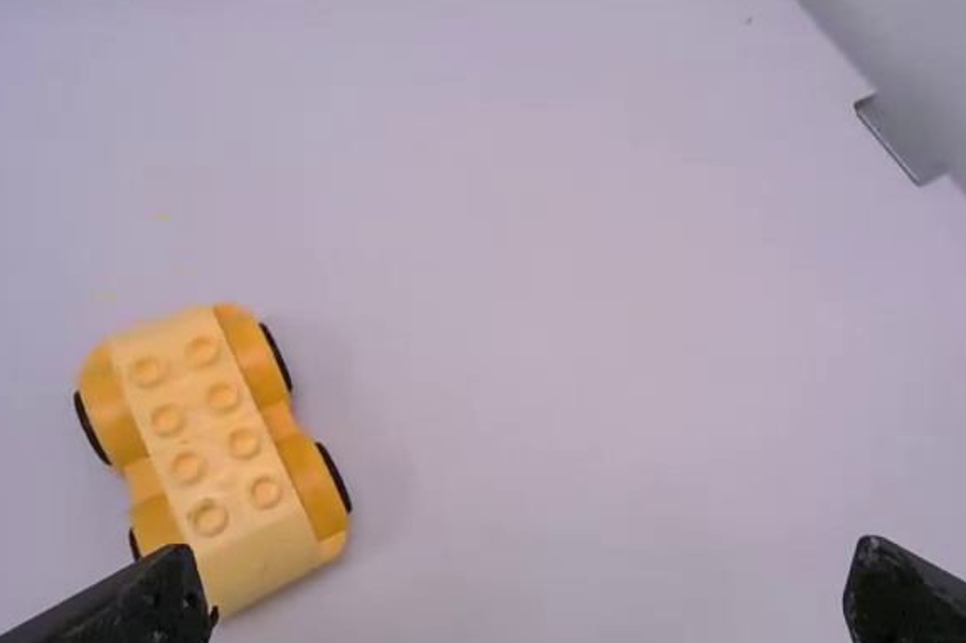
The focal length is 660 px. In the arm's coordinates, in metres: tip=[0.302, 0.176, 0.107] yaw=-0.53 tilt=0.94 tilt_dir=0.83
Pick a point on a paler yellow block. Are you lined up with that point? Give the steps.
Paler yellow block: at (207, 446)
Going straight down, the gripper lands at: (414, 625)
Offset right in the image ≈ -0.066 m
Offset up in the image ≈ 0.045 m
Image right, in the arm's axes = (cos(yaw), sin(yaw)) = (cos(-0.53), sin(-0.53)) = (0.863, -0.506)
Image up, in the arm's axes = (-sin(yaw), cos(yaw)) = (0.506, 0.863)
Move = offset right * image right + offset up * image up = -0.066 * (0.863, -0.506) + 0.045 * (0.506, 0.863) = (-0.034, 0.072) m
Goal = tip + move = (0.302, 0.176) + (-0.034, 0.072) = (0.268, 0.248) m
Distance to move = sqrt((-0.034)^2 + 0.072^2) = 0.080 m
Lined up (within 0.02 m)? 0.080 >= 0.02, so no
